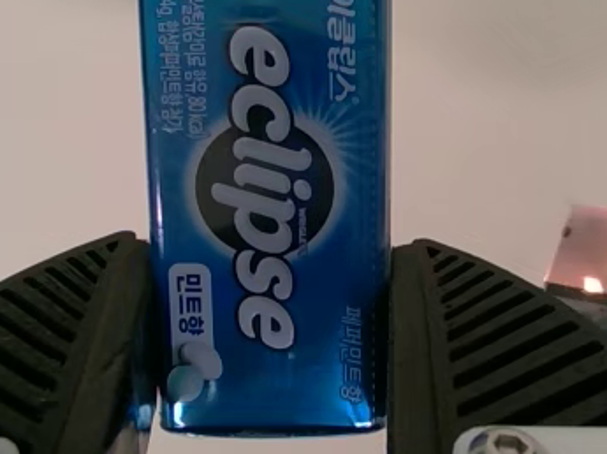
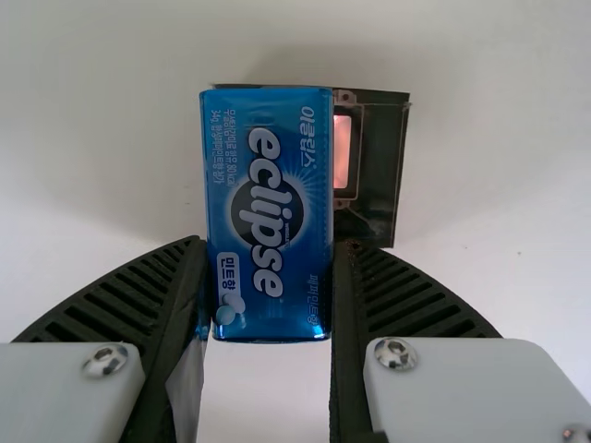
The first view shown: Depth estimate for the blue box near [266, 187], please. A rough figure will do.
around 4 in
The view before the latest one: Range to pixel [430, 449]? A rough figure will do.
around 3 in
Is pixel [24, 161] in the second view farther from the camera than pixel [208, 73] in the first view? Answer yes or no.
yes
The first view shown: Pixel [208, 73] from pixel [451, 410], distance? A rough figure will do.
around 2 in
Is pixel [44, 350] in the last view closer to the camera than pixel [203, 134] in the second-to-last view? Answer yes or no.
yes
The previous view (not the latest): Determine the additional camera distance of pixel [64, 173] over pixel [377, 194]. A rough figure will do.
around 4 in
